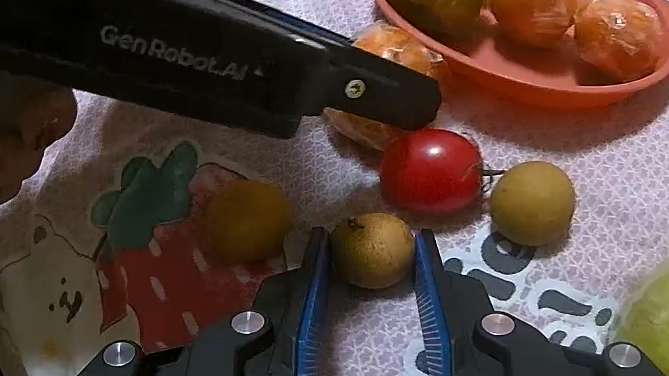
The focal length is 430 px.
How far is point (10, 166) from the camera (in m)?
0.09
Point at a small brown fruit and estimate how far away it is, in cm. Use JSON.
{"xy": [375, 250], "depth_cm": 11.0}
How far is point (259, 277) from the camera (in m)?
0.12
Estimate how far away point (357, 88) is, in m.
0.11
